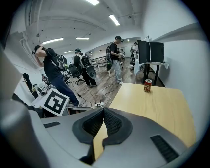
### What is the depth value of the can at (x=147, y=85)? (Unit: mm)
290 mm

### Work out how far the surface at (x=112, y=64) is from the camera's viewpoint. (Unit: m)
1.593 m

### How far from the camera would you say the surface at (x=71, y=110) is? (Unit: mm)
136 mm

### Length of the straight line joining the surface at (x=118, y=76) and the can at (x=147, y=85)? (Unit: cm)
140.4 cm

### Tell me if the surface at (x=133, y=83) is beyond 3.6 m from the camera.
nope

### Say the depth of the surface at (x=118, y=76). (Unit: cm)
166.1 cm

